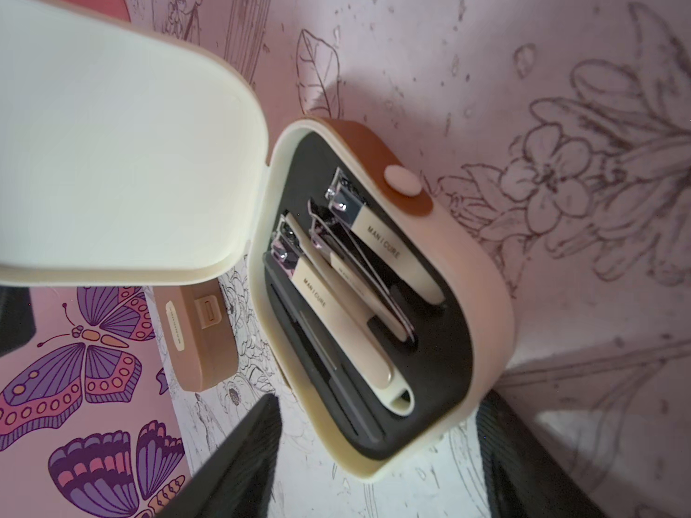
In this camera frame, the fingers aim at the cream case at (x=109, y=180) once they move up.
Lining my fingers up with the cream case takes a sideways move of 9 centimetres to the left.
Right now, the cream button at (x=400, y=178) is 7 centimetres from the gripper tips.
In the pointing direction, the distance still to close between the jaws and the cream case is 4 centimetres.
